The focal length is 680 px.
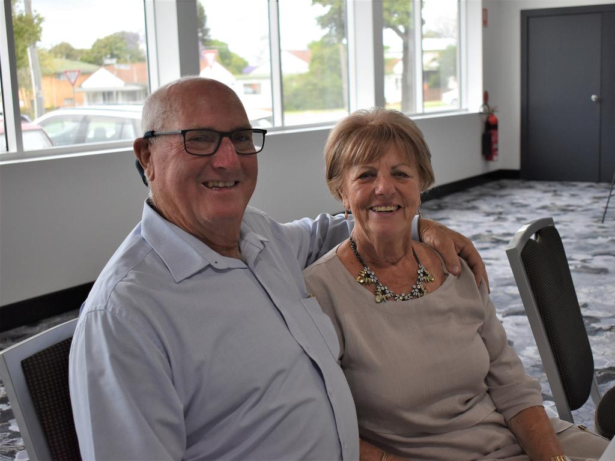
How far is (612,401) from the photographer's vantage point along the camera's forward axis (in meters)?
1.69

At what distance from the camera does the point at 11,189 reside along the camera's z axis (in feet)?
13.5

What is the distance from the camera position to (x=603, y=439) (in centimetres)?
150

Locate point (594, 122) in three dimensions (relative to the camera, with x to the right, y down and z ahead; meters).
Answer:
(4.14, -1.55, 9.81)

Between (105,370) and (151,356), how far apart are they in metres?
0.08

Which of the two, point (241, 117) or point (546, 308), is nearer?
point (241, 117)

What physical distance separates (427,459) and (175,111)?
2.95 ft

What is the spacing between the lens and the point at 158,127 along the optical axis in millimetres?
1301

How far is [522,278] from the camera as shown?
163 cm

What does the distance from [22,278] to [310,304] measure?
3320mm

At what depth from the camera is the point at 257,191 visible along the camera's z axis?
19.4 ft

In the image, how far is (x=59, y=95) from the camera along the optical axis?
479 cm

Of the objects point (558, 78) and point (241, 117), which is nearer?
point (241, 117)

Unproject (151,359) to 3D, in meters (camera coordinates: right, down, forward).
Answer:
(-0.24, 0.20, 1.06)

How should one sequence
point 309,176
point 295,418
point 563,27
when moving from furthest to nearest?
point 563,27
point 309,176
point 295,418

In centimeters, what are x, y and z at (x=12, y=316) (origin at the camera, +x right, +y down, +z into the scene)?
(-183, 53, 421)

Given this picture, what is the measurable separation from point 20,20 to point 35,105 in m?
0.55

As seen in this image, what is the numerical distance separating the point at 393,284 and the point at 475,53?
9.06 meters

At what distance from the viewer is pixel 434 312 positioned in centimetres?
156

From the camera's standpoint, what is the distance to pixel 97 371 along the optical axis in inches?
39.9

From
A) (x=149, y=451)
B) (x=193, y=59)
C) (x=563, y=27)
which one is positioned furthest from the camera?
(x=563, y=27)

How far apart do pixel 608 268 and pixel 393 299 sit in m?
4.16

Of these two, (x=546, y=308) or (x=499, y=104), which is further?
(x=499, y=104)
